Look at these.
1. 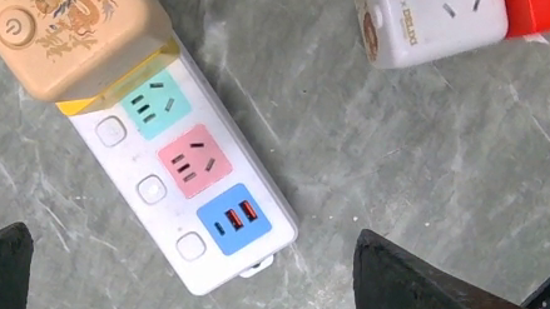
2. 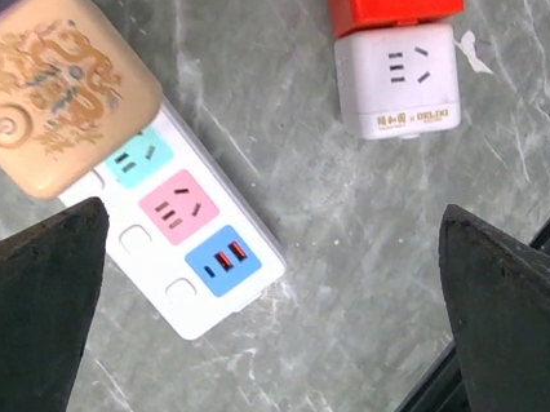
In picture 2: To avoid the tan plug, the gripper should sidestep right.
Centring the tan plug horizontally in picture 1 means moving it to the right.
